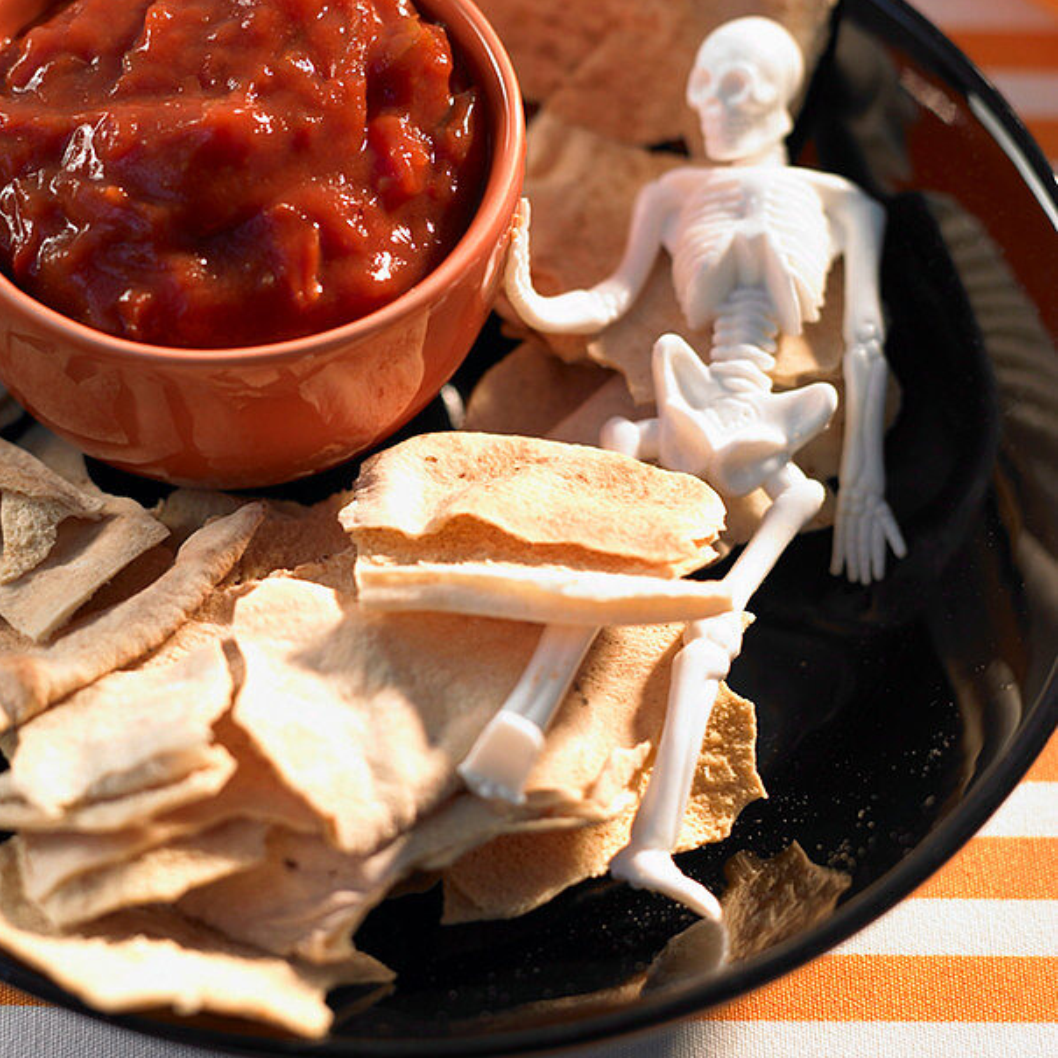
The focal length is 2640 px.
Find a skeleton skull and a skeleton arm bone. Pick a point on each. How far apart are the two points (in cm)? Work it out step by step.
Skeleton skull: at (745, 88), depth ≈ 48.8 cm
Skeleton arm bone: at (860, 393), depth ≈ 47.9 cm
Offset in the image plane ≈ 6.0 cm
Depth offset = 48.8 − 47.9 = 0.9 cm
Distance = √(offset in the image plane² + depth offset²) = √(6.0² + 0.9²) = 6.1 cm
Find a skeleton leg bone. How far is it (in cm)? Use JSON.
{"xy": [699, 698], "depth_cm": 43.4}
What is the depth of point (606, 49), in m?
0.518
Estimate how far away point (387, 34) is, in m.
0.465
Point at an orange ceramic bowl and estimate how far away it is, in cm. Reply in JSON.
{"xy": [263, 380], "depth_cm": 44.0}
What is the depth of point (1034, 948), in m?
0.459
